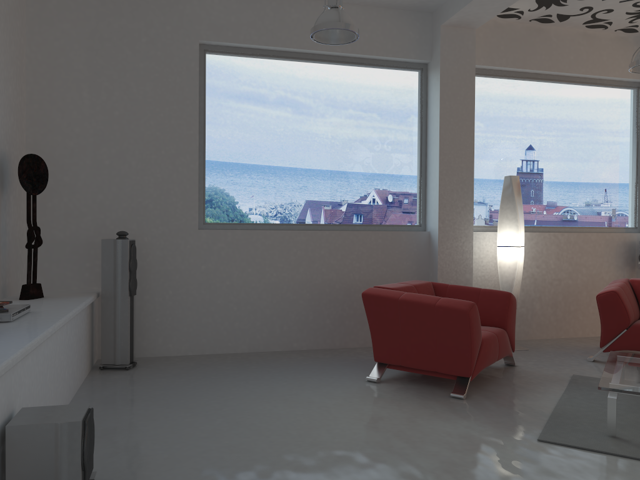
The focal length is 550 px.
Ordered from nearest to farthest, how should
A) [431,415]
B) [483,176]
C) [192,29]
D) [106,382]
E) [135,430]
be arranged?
[135,430] → [431,415] → [106,382] → [192,29] → [483,176]

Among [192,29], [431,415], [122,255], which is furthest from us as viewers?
[192,29]

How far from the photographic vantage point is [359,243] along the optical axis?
224 inches

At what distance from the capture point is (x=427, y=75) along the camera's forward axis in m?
5.95

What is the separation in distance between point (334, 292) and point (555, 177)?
2962mm

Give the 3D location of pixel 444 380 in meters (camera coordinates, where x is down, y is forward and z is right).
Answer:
(1.13, 4.45, 1.00)

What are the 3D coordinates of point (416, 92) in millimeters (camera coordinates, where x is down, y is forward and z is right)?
(-1581, 5953, 1037)

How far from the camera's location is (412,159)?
5.96m

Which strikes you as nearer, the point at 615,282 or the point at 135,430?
the point at 135,430

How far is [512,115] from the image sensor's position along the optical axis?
246 inches

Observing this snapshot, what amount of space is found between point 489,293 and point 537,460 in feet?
6.90

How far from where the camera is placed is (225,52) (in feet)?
17.8

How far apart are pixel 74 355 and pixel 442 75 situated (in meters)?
4.27

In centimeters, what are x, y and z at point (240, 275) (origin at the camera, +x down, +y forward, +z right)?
(35, 540, -77)

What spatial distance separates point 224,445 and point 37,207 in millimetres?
3087

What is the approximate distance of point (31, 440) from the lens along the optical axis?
7.65ft

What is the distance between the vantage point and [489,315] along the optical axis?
15.7 ft

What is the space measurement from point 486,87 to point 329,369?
11.8 feet

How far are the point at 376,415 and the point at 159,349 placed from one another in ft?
8.16

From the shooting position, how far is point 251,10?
17.7ft

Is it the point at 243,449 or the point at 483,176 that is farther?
the point at 483,176

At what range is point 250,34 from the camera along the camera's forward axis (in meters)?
5.38

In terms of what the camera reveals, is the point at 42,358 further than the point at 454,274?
No
